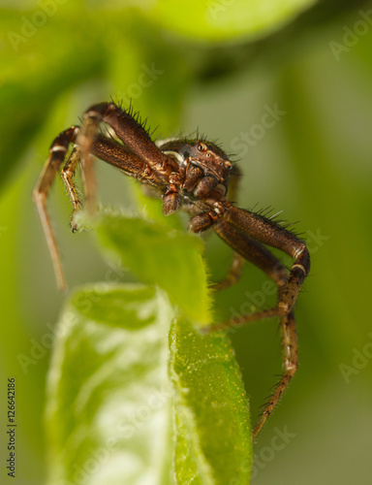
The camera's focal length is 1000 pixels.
**Is the spider at (187, 192) in excess of 3 centimetres from the lens?**
Yep.

**Is distance camera to the spot at (17, 410) smaller than 2 centimetres?**
Nope.

**Given 7 centimetres, is the green leaf at (160, 259) nearer the camera than that?**
Yep.

